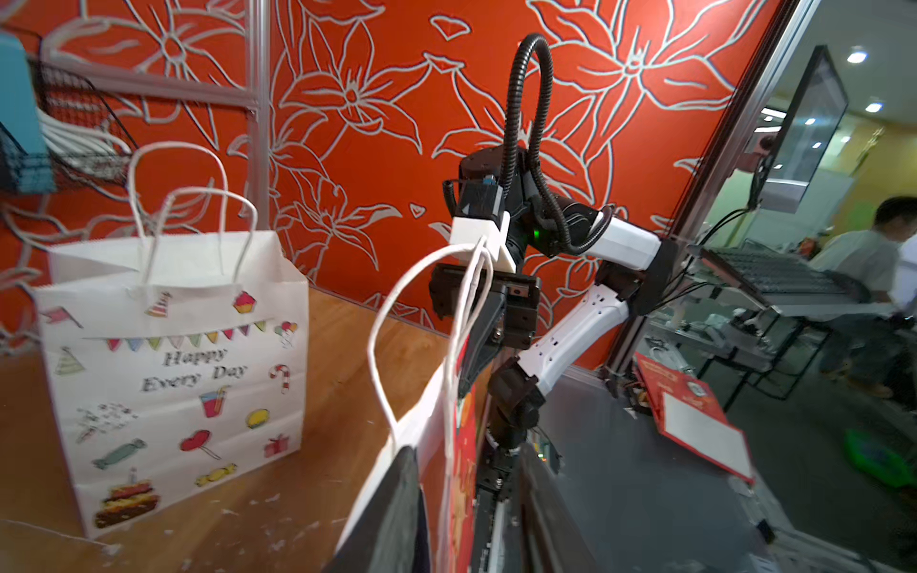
What depth does the camera see the bag at pixel (x=173, y=343) at in millimeters? -> 326
How far sideways must you move the gripper to be aligned with the bag at pixel (x=173, y=343) in millimeters? Positive means right. -> -296
